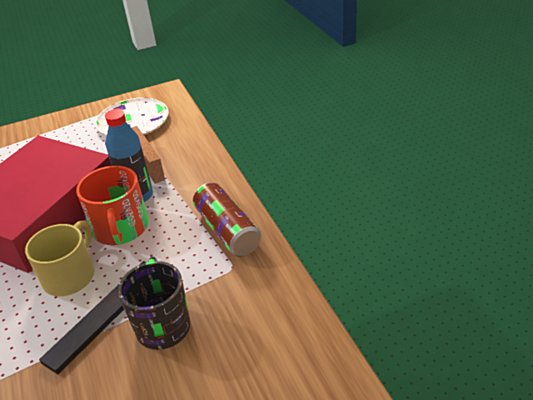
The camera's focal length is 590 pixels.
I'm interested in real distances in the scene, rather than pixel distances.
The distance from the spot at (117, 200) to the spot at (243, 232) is 0.19 meters.
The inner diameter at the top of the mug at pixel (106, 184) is 0.08 meters.
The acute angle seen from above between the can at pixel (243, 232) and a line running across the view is 59 deg.
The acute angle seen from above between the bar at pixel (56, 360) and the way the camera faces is 37 deg.
